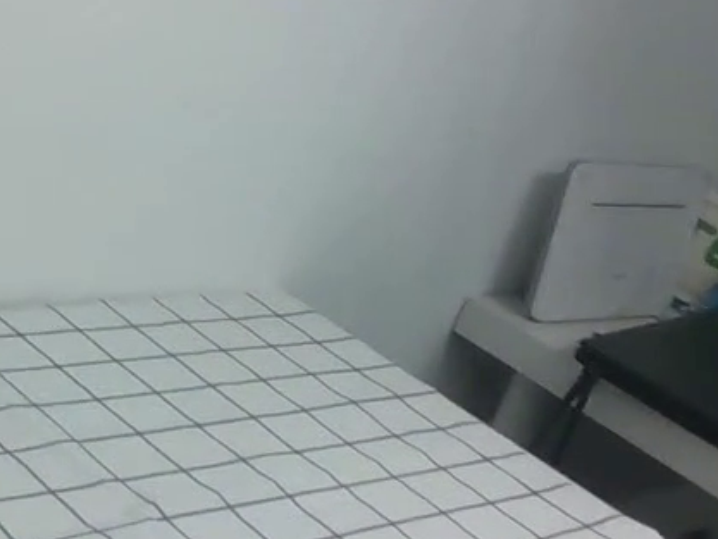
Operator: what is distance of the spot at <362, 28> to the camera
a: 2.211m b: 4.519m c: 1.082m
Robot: c
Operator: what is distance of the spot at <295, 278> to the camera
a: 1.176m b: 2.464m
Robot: a
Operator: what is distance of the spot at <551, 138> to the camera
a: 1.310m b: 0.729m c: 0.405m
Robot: a
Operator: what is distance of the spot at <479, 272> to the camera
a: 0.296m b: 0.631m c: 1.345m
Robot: c
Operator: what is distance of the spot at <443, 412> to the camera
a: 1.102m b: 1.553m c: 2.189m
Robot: a
